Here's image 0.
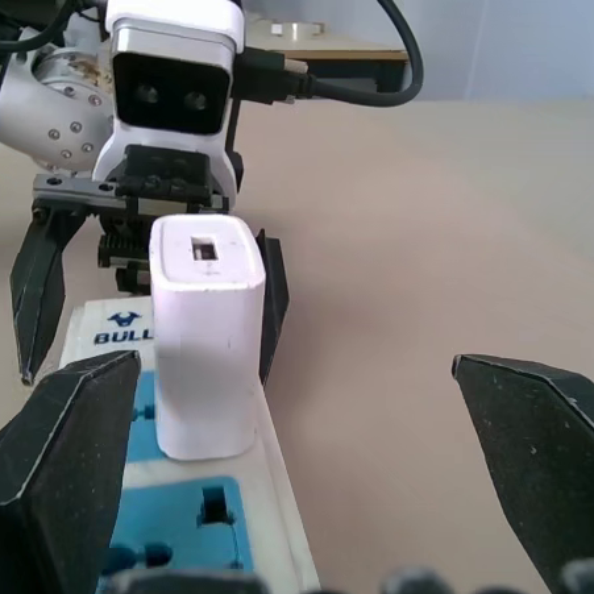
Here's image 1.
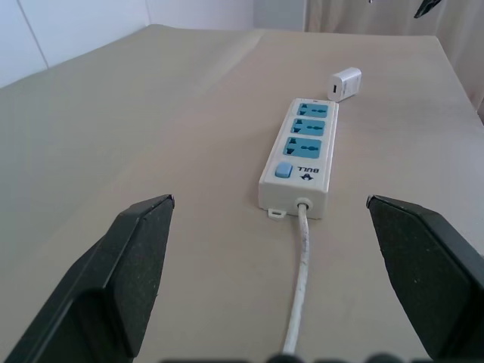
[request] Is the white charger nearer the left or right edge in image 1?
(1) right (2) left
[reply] (1)
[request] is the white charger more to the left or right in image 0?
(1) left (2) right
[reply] (1)
